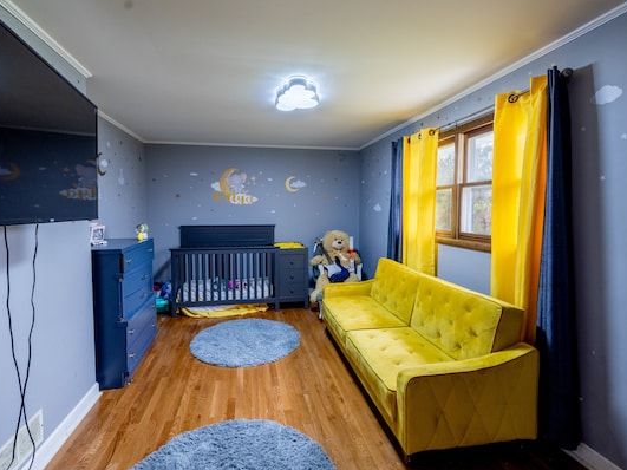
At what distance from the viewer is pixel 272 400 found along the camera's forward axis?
2.15 meters

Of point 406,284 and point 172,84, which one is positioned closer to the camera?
point 172,84

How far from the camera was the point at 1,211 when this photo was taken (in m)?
1.05

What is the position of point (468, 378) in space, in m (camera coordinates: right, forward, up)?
(0.78, 1.61, -0.73)

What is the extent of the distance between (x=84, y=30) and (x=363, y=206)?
3.71 m

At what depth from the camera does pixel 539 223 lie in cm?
180

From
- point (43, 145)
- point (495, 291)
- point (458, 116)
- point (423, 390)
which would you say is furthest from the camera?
point (458, 116)

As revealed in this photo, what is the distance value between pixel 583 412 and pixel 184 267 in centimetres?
376

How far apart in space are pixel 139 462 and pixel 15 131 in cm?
166

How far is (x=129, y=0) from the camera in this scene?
1.32 m

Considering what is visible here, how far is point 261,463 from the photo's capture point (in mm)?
1597

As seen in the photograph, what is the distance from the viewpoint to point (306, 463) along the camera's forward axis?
63.4 inches

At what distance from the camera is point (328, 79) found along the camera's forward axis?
2.17 metres

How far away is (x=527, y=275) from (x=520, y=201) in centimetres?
44

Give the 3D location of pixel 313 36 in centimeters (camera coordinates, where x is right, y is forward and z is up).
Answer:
(0, 162, 106)

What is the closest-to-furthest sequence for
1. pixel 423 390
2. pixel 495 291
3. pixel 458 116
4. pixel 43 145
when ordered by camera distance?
pixel 43 145, pixel 423 390, pixel 495 291, pixel 458 116

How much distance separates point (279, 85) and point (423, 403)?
2.20m

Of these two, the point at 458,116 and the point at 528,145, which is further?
the point at 458,116

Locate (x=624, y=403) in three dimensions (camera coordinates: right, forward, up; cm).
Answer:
(146, 152, -79)

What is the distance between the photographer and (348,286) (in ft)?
11.1

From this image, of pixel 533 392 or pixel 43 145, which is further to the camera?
pixel 533 392

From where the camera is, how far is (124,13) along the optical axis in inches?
55.4

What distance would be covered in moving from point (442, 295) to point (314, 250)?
260 cm
